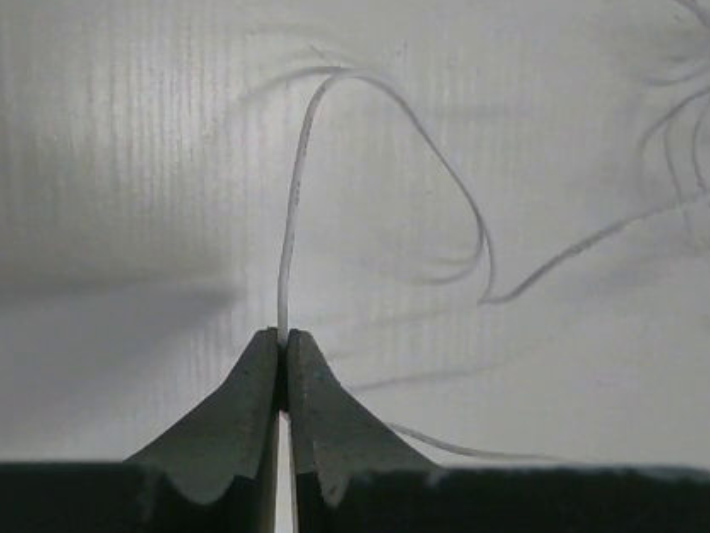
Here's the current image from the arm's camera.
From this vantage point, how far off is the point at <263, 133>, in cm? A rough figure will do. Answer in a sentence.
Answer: The distance from the camera to the point at <263, 133> comes out to 16 centimetres.
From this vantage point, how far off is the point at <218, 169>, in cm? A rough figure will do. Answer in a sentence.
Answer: The distance from the camera to the point at <218, 169> comes out to 16 centimetres.
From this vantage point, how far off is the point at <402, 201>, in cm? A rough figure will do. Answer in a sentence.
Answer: The distance from the camera to the point at <402, 201> comes out to 18 centimetres.
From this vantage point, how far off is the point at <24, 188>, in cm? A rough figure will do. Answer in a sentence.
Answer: The distance from the camera to the point at <24, 188> comes out to 14 centimetres.
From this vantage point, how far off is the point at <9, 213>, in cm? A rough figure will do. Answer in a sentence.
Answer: The distance from the camera to the point at <9, 213> comes out to 14 centimetres.
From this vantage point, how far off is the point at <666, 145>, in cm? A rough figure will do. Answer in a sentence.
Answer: The distance from the camera to the point at <666, 145> comes out to 23 centimetres.
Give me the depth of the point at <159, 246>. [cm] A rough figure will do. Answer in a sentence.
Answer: In camera coordinates, the point at <159, 246> has a depth of 15 centimetres.
